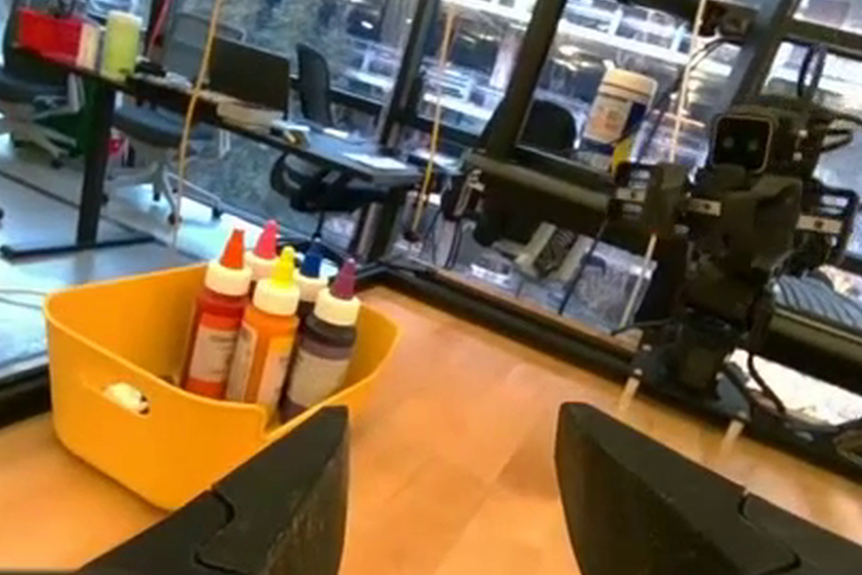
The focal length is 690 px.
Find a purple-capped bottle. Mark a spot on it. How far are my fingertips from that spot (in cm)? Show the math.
Where the fingertips would meet: at (461, 437), depth ≈ 11.0 cm
Purple-capped bottle: at (332, 321), depth ≈ 43.7 cm
Forward = object depth − fingertip depth = 43.7 − 11.0 = 32.7 cm
Right of the fingertips ≈ -5.1 cm
Down from the fingertips ≈ -1.6 cm
Straight-line distance = √(forward² + right² + down²) = √(32.7² + (-5.1)² + (-1.6)²) = 33.1 cm
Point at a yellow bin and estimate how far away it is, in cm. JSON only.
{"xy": [165, 449], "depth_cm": 33.6}
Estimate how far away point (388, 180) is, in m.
2.091
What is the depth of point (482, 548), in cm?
40.8
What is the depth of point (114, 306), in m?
0.415
